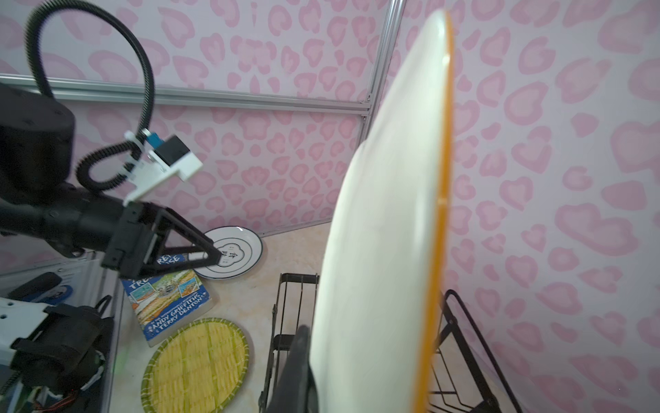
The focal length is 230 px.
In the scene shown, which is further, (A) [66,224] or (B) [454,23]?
(B) [454,23]

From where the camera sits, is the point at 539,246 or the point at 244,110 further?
the point at 244,110

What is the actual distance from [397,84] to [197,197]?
0.73m

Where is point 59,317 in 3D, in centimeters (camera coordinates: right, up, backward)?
(-40.9, -15.5, -35.1)

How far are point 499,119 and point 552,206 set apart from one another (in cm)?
19.3

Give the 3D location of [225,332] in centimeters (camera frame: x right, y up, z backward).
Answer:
(-22.3, -25.3, -50.0)

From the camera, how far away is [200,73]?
53.4cm

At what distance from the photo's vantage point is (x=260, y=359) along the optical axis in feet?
1.60

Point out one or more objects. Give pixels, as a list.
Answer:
- white plate (385, 214)

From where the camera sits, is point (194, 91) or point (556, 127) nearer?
point (556, 127)

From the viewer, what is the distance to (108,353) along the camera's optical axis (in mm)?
448

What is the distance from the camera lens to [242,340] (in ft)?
1.60

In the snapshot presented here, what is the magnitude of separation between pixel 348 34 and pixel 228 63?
0.34 metres

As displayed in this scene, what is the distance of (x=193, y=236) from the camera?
0.26m

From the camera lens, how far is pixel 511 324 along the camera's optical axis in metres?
0.52

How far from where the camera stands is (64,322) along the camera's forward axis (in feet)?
1.15

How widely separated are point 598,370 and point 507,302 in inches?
5.96

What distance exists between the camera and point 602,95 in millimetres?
374
